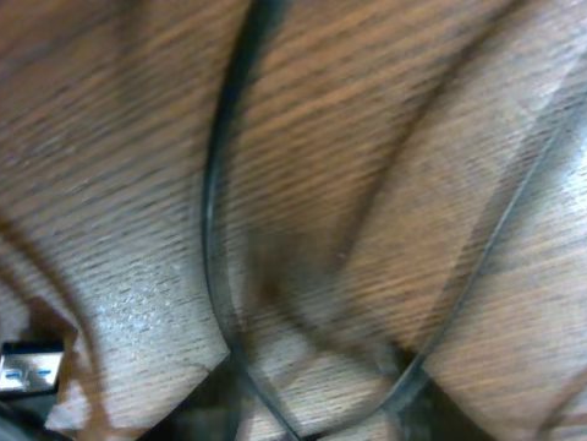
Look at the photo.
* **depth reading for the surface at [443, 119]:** 6.3 cm.
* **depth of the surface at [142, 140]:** 7.1 cm.
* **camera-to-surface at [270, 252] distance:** 8.1 cm.
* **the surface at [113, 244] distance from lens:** 8.3 cm.
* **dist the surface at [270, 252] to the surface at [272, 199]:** 1.2 cm.
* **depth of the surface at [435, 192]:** 7.0 cm.
